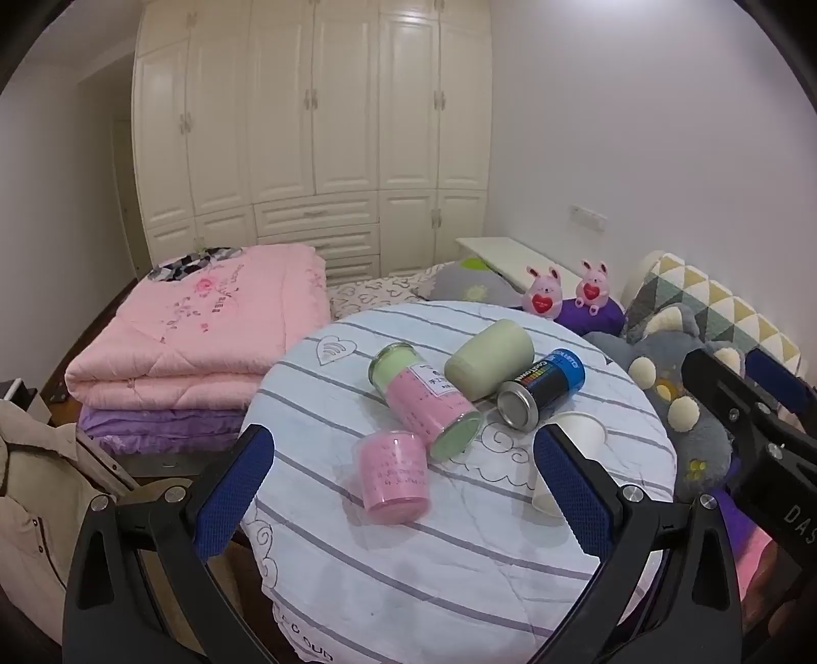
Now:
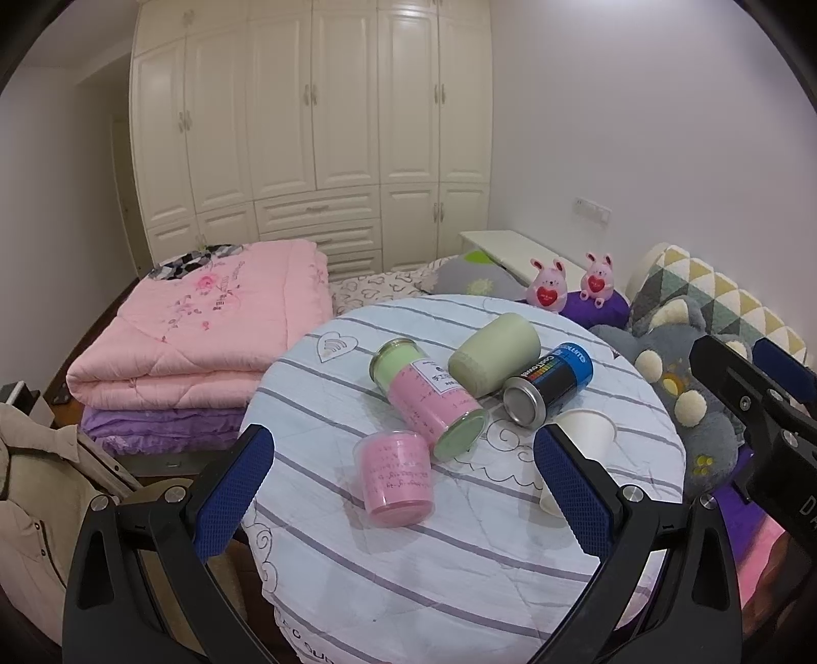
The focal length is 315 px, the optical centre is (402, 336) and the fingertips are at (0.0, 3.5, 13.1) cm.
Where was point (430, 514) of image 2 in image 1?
[426, 511]
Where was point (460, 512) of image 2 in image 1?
[456, 511]
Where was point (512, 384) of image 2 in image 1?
[506, 388]
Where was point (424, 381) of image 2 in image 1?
[420, 383]
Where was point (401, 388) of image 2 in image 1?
[399, 390]
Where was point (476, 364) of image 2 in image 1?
[472, 369]
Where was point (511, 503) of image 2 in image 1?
[505, 502]
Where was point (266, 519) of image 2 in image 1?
[266, 516]
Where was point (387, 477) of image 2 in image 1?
[385, 475]
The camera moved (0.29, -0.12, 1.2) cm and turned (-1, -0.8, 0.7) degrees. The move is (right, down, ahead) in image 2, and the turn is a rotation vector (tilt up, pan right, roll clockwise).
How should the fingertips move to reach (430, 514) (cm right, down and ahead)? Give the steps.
Match in image 1: (426, 511)
Lens distortion: noticeable, but triangulation still works here
Corrected for the turn = (426, 511) rotated by (1, 0.8, -0.7) degrees = (432, 504)
Parallax in y = 504 − 514 = -10 px
Pixels from centre = 504 − 336 = 168 px
Depth = (focal length × move down − pixels from centre × move ahead) / parallax = (315 × (-0.12) − 168 × 1.2) / (-10) = (-37.8 − 201.6) / (-10) = -239.4 / (-10) = 23.9 cm
Right of the camera ≈ 2.4 cm
Down from the camera ≈ 15.2 cm
Offset = (right, down, depth) − fingertips = (2.4, 15.2, 23.9) − (0.0, 3.5, 13.1) = (2.4, 11.7, 10.8) cm
If I closed now, would that point be between the fingertips? no
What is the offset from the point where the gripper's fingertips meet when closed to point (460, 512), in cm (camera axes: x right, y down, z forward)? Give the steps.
Match in image 1: (456, 511)
Lens distortion: too large to triangulate
Depth by eye ≈ 24.5 cm
Right of the camera ≈ 5.2 cm
Down from the camera ≈ 15.7 cm
Offset = (right, down, depth) − fingertips = (5.2, 15.7, 24.5) − (0.0, 3.5, 13.1) = (5.2, 12.2, 11.4) cm
If I closed now, would that point be between the fingertips? no
